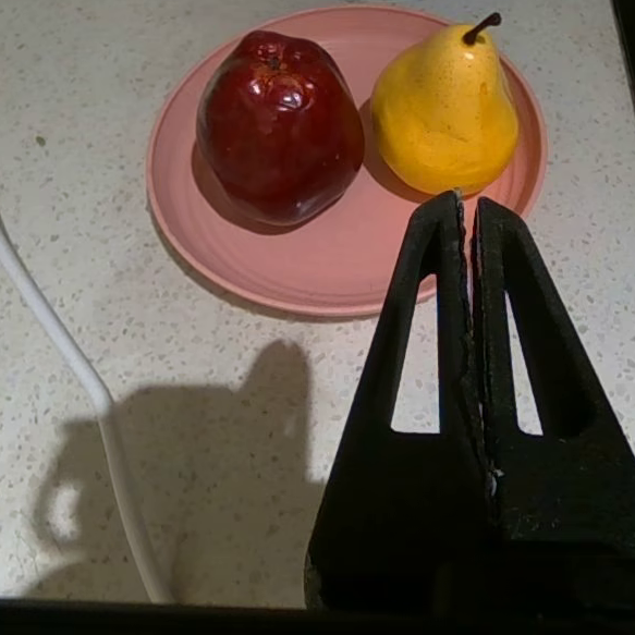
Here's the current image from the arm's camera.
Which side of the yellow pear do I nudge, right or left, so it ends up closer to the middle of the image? right
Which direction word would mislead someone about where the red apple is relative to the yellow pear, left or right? right
